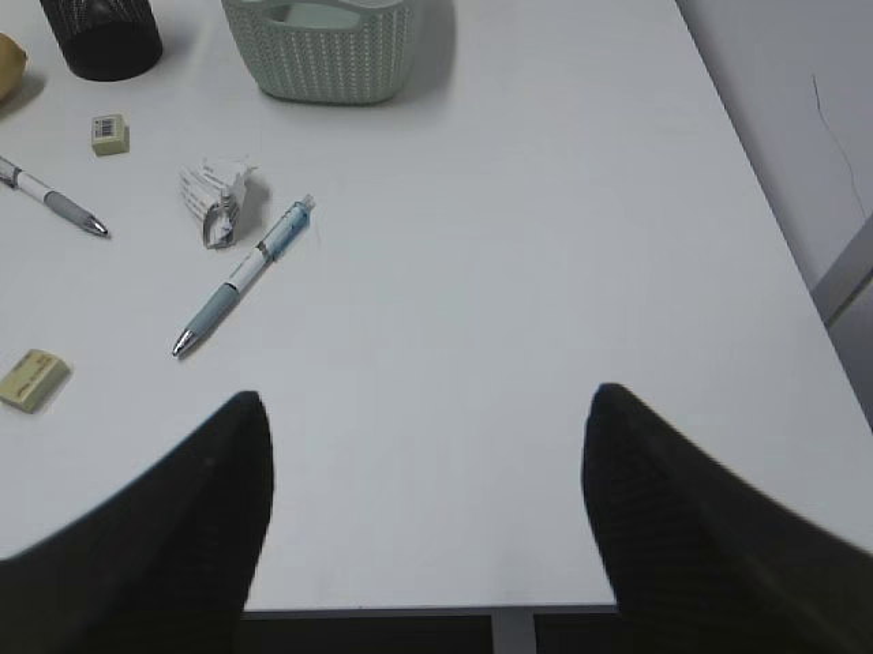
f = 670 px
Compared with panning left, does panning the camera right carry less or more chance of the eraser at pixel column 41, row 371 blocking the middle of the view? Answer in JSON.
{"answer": "less"}
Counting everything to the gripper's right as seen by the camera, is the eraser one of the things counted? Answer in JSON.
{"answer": "no"}
